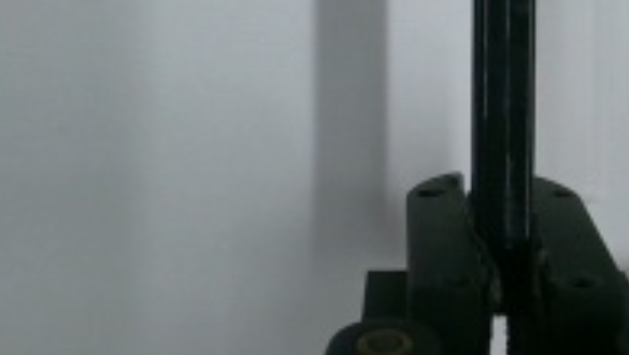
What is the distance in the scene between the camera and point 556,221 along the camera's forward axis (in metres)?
0.094

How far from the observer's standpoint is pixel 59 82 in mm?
265

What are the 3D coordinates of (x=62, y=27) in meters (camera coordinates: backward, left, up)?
(-0.263, 0.086, 0.052)

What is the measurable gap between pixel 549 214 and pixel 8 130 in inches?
8.57

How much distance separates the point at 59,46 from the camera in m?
0.263

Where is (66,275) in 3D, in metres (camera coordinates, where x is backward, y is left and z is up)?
(-0.272, 0.088, -0.036)

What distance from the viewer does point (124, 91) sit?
0.878ft

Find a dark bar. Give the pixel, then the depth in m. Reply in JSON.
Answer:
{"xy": [501, 4], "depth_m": 0.093}

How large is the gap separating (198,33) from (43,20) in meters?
0.051

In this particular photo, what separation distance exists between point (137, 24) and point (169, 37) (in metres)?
0.012

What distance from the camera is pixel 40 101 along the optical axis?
10.42 inches

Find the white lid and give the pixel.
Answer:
(153, 133)

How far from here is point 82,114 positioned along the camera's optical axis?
26.7 centimetres

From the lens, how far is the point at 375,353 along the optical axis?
0.072 m

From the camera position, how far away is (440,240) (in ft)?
0.299
